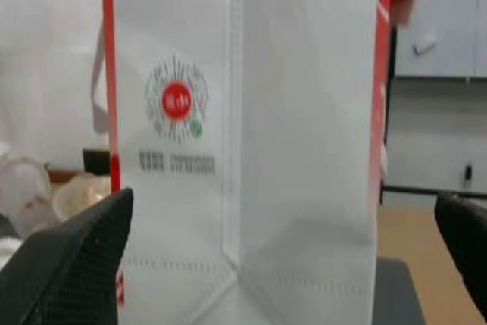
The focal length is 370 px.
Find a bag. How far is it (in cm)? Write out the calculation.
Location: (248, 29)
Endpoints: (112, 172), (378, 172)
Size in pixels = 378 − 112 = 266 px
True size ≈ 18.9 cm
Depth = focal length × true size / size in pixels = 370 × 18.9 / 266 = 26.3 cm
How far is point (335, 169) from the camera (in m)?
0.239
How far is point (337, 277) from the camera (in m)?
0.251
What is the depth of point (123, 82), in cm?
26.1
